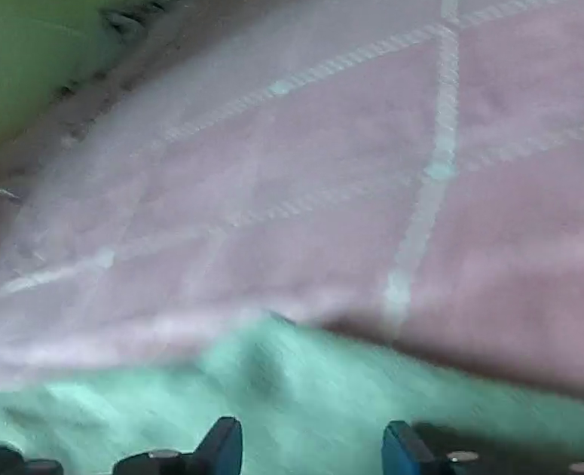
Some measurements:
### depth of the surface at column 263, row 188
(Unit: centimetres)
around 38.1 centimetres

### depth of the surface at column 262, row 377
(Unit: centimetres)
around 22.1 centimetres

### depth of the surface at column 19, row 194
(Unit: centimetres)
around 84.4 centimetres

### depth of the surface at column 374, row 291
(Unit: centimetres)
around 25.2 centimetres

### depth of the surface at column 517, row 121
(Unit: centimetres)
around 27.9 centimetres

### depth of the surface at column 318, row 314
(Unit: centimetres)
around 26.3 centimetres

